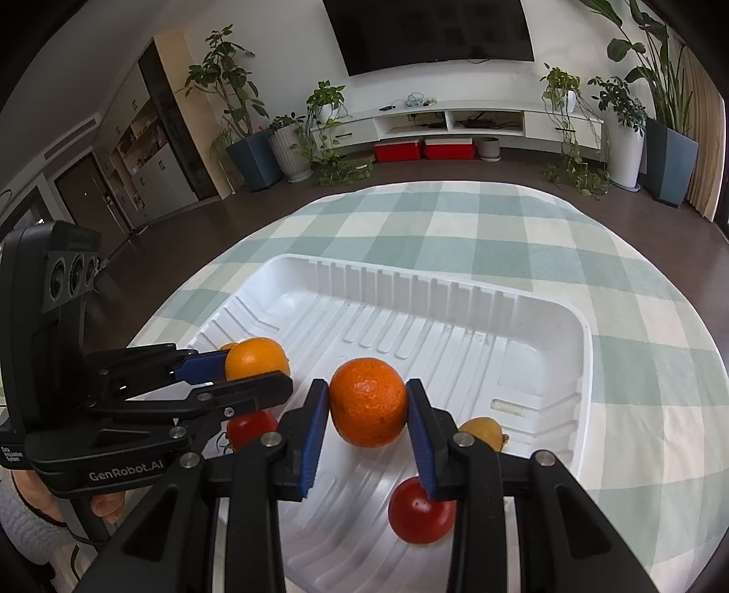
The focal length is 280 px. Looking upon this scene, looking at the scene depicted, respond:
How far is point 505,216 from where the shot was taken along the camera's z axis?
0.279 metres

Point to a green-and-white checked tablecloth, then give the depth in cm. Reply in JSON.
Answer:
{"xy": [501, 232], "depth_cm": 25.8}

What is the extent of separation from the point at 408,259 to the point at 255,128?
2579mm

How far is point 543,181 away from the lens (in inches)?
49.88

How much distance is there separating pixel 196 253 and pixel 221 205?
0.991 m

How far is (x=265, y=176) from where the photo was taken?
6.924 feet

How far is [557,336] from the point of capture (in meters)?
0.144

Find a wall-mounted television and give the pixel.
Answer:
(434,33)

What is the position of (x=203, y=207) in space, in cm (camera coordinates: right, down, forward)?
(-188.9, -127.2, 270.4)

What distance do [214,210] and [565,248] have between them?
9.614ft

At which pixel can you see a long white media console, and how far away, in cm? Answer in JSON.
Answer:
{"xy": [464, 122], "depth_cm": 153.3}

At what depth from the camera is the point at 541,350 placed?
15.5cm

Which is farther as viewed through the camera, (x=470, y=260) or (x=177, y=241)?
(x=177, y=241)

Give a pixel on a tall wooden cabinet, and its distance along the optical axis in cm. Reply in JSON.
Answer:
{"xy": [175, 122], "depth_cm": 189.3}

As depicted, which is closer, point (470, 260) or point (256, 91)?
point (470, 260)

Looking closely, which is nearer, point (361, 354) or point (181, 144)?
point (361, 354)

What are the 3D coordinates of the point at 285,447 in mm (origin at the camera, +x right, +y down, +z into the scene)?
(-23, 37, 72)

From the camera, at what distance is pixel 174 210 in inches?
117.92

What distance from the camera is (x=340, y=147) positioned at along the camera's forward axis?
195.1 centimetres

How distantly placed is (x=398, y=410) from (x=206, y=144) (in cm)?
309.0

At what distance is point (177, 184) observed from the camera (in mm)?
2592
